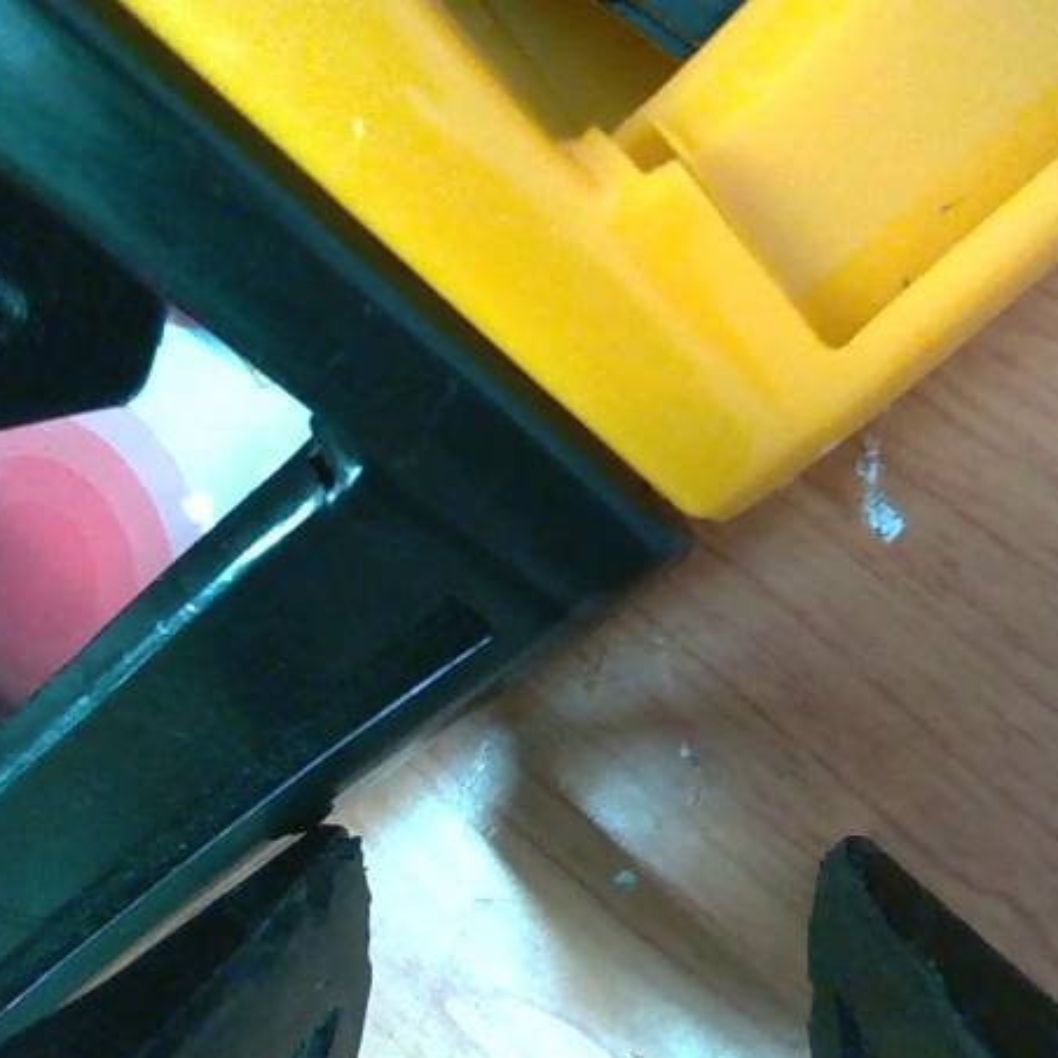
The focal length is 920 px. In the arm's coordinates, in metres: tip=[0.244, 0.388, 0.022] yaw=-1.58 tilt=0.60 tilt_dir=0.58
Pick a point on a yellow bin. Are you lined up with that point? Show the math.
Yellow bin: pixel (724, 246)
Where the gripper would land if lowered vertically: (631, 842)
Offset right in the image ≈ 0.020 m
Offset up in the image ≈ 0.054 m
Image right, in the arm's axes = (cos(yaw), sin(yaw)) = (cos(-1.58), sin(-1.58)) = (-0.009, -1.000)
Image up, in the arm's axes = (-sin(yaw), cos(yaw)) = (1.000, -0.009)
Move = offset right · image right + offset up · image up = 0.020 · (-0.009, -1.000) + 0.054 · (1.000, -0.009) = (0.054, -0.020) m
Target = tip + move = (0.244, 0.388) + (0.054, -0.020) = (0.298, 0.368) m
Length of the move = √(0.054² + (-0.020)²) = 0.058 m
Lined up (within 0.02 m)? 0.058 ≥ 0.02, so no
